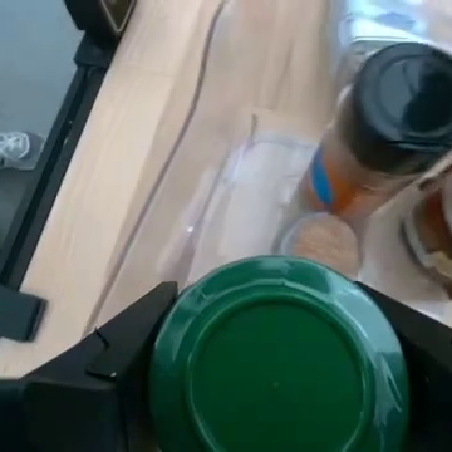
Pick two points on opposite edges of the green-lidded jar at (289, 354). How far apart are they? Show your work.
Real size ≈ 4.2 cm
Edges: (153, 354), (402, 354)
Size in the image = 402 − 153 = 249 px
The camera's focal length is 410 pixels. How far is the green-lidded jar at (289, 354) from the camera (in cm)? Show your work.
Depth = focal length × real size ÷ size in the image = 410 × 4.2 ÷ 249 = 6.9 cm
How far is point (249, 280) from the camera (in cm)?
7.4
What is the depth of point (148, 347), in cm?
7.3
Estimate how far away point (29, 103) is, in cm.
114.2
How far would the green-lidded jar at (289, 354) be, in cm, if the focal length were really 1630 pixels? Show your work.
Depth = focal length × real size ÷ size in the image = 1630 × 4.2 ÷ 249 = 27.5 cm
